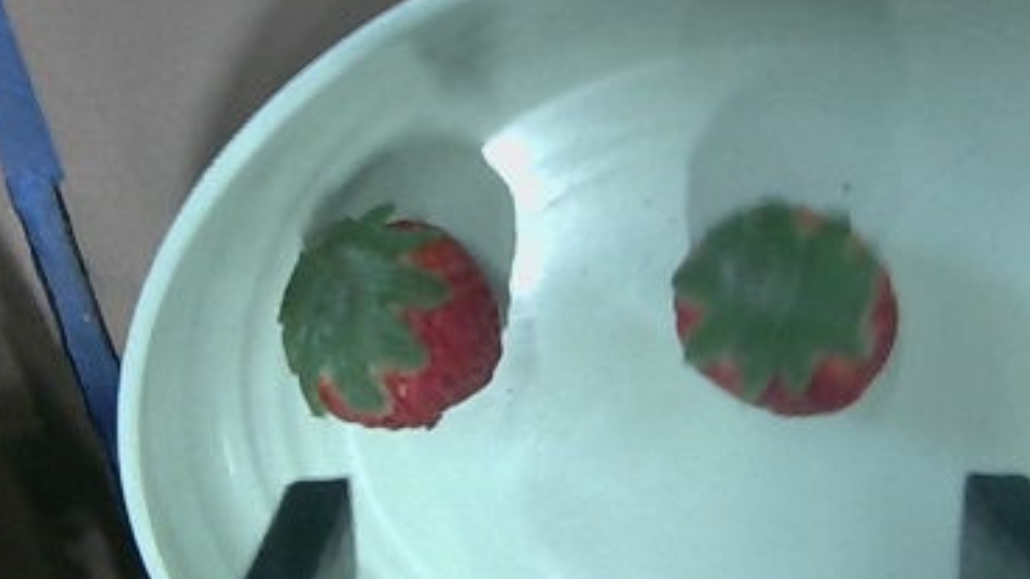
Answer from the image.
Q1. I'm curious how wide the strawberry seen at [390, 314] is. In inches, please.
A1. around 1.2 in

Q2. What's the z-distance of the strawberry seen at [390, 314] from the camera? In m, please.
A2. around 0.181 m

